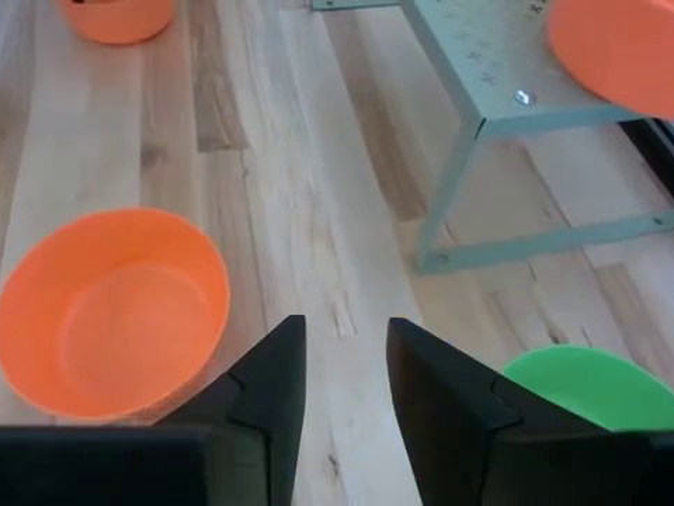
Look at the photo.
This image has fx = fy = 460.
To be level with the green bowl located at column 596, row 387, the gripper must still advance 9.6 centimeters.
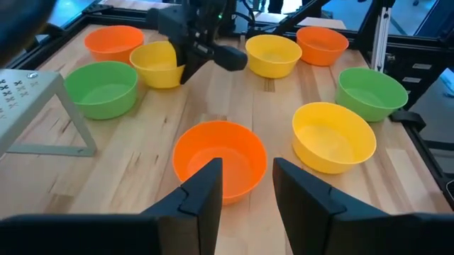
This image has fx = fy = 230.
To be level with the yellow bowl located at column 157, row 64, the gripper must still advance 41.0 centimeters.
